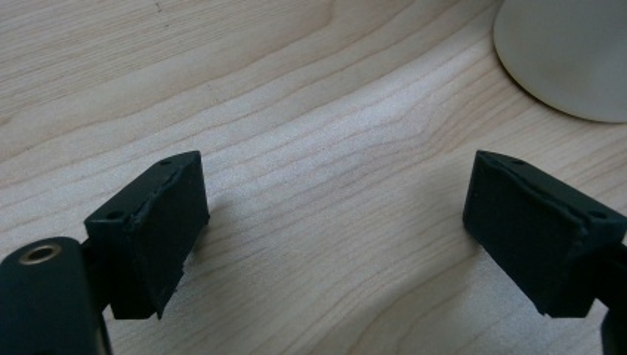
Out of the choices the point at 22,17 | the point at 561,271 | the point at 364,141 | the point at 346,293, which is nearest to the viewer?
the point at 561,271

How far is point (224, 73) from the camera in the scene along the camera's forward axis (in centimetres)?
12.5

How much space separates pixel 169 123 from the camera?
0.115 meters

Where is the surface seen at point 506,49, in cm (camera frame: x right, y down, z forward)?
(7.4, -4.9, 12.2)

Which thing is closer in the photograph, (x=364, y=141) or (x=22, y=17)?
(x=364, y=141)

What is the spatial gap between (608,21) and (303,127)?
93 millimetres

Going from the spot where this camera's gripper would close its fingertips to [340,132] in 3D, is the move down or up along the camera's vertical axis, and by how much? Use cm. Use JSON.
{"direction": "up", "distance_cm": 1.8}

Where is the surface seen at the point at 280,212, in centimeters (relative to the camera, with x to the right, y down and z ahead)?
(-1.1, 1.1, 10.3)

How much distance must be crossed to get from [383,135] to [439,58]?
4.5 cm

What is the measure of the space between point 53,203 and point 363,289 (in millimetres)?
102

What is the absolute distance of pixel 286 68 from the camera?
0.126 metres

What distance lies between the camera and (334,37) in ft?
0.435

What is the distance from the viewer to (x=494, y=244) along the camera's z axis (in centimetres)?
8.3

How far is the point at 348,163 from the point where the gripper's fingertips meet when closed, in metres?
0.007

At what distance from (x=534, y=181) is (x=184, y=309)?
0.315 feet

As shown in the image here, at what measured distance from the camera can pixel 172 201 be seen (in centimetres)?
7.2

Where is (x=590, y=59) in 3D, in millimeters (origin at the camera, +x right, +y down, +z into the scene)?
(85, -36, 98)

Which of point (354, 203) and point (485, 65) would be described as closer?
point (354, 203)

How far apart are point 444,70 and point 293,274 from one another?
3.82 inches

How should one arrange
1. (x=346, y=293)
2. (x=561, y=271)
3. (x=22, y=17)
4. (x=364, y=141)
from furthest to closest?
1. (x=22, y=17)
2. (x=364, y=141)
3. (x=346, y=293)
4. (x=561, y=271)

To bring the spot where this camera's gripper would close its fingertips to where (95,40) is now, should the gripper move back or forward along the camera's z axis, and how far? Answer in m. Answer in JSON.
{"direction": "forward", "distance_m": 0.019}

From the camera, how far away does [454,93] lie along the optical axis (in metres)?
0.122

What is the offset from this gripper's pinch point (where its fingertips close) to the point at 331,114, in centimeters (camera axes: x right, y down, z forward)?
(-0.3, -2.5, 0.6)

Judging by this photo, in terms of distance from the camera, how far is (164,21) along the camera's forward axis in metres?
0.136

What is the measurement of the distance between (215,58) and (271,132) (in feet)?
0.137

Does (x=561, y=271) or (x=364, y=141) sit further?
(x=364, y=141)

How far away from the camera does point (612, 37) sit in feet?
0.297
